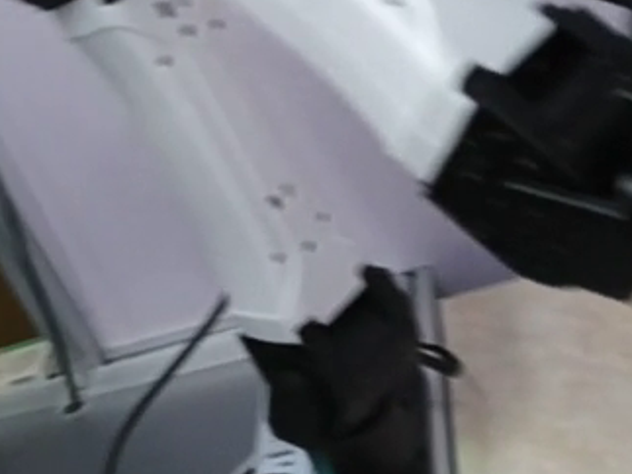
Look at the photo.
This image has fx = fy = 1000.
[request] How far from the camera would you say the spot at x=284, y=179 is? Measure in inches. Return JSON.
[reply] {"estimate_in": 18.6}
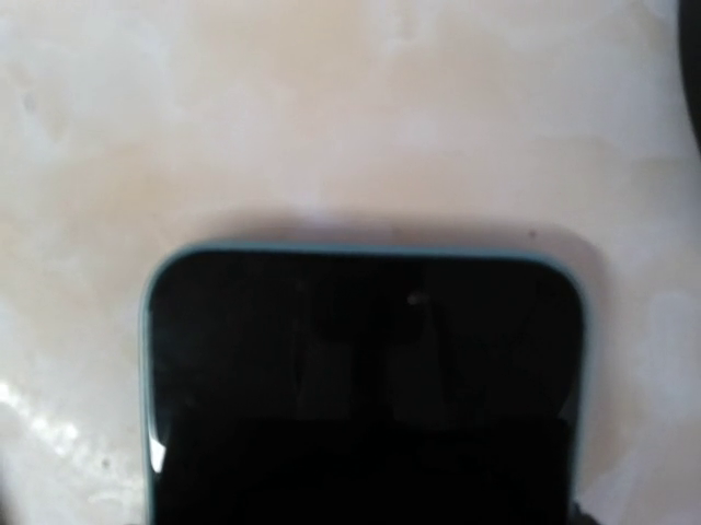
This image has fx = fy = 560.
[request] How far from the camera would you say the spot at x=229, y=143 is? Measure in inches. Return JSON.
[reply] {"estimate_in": 3.6}
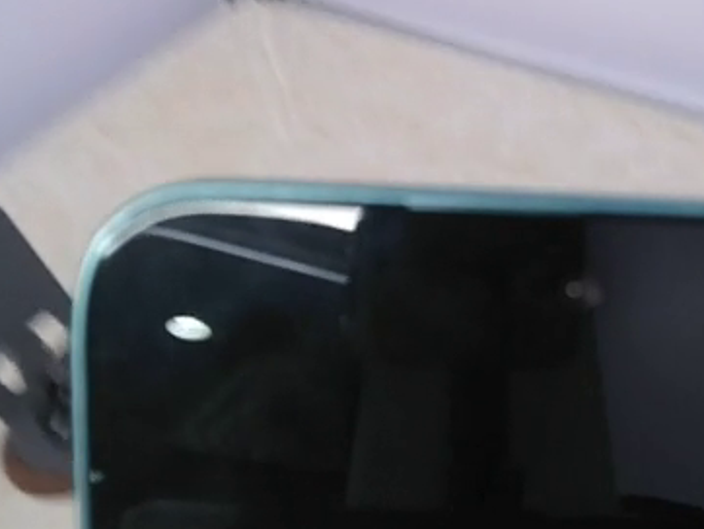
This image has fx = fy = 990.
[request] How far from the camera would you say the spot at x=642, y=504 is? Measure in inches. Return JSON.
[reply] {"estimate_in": 3.2}
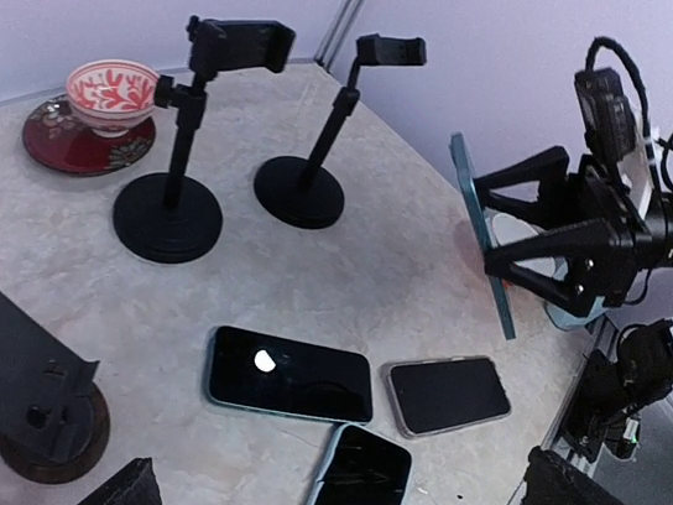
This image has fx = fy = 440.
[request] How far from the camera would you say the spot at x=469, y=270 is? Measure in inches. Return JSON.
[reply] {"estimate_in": 22.5}
